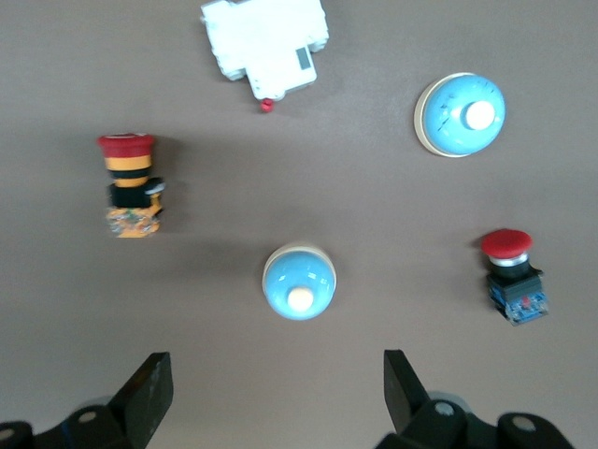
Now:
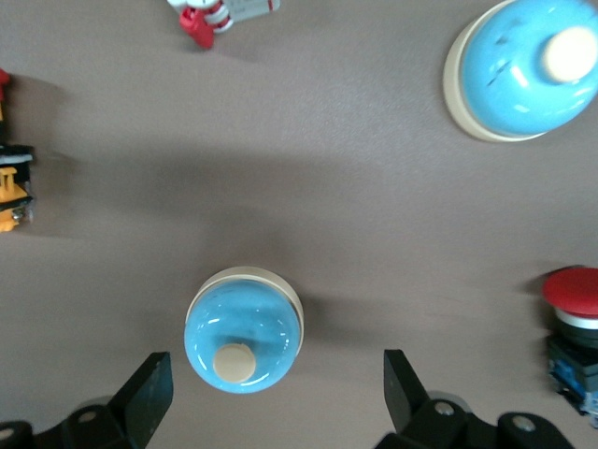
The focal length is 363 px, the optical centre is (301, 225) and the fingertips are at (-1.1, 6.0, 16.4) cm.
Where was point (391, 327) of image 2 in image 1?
[388, 274]
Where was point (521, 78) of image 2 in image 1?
[456, 126]
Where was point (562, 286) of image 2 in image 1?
[493, 242]
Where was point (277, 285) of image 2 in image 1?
[318, 253]
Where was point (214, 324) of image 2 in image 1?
[283, 279]
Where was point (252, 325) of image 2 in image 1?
[307, 278]
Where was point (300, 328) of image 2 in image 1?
[334, 278]
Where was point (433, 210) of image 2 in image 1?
[411, 200]
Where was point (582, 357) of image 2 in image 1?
[504, 284]
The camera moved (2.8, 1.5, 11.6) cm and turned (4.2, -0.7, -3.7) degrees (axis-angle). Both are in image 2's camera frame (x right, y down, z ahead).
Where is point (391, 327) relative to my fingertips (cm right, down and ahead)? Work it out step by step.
In image 1: (388, 274)
Lens distortion: small
Without the rotation = (388, 274) rotated by (-4.2, 0.7, 3.7) degrees = (390, 307)
Shift in y = 307 − 327 = -20 px
Pixels from centre = 307 − 225 = 82 px
Depth = (focal length × move down − pixels from centre × move ahead) / shift = (363 × 1.5 − 82 × 11.6) / (-20) = (544.5 − 951.2) / (-20) = -406.7 / (-20) = 20.3 cm
Right of the camera = (x − centre x) × depth / focal length = (391 − 301) × 20.3 / 363 = 5.0 cm
Down from the camera = (y − centre y) × depth / focal length = (327 − 225) × 20.3 / 363 = 5.7 cm
Offset = (right, down, depth) − fingertips = (5.0, 5.7, 20.3) − (-1.1, 6.0, 16.4) = (6.1, -0.3, 3.9) cm
Between the fingers? no
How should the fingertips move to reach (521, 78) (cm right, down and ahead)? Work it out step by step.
In image 1: (456, 126)
Lens distortion: small
Without the rotation = (456, 126) rotated by (-4.2, 0.7, 3.7) degrees = (464, 164)
Shift in y = 164 − 78 = 86 px
Pixels from centre = 164 − 225 = -61 px
Depth = (focal length × move down − pixels from centre × move ahead) / shift = (363 × 1.5 − (-61) × 11.6) / 86 = (544.5 − (-707.6)) / 86 = 1252.1 / 86 = 14.6 cm
Right of the camera ≈ 9.0 cm
Down from the camera ≈ -6.0 cm
Offset = (right, down, depth) − fingertips = (9.0, -6.0, 14.6) − (-1.1, 6.0, 16.4) = (10.1, -12.0, -1.8) cm
Between the fingers? no
